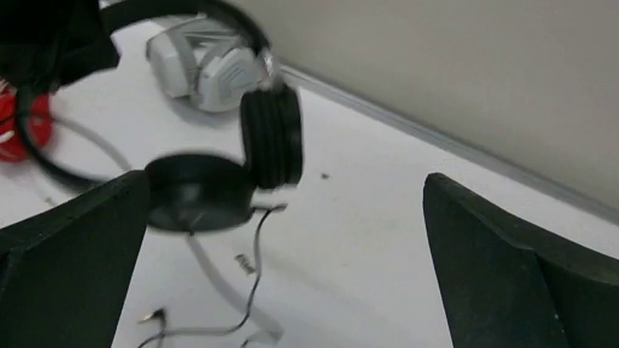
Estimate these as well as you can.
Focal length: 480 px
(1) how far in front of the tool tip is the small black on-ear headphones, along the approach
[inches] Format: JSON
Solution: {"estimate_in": 2.2}
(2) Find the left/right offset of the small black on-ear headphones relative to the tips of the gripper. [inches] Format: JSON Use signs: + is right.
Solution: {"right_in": -1.9}
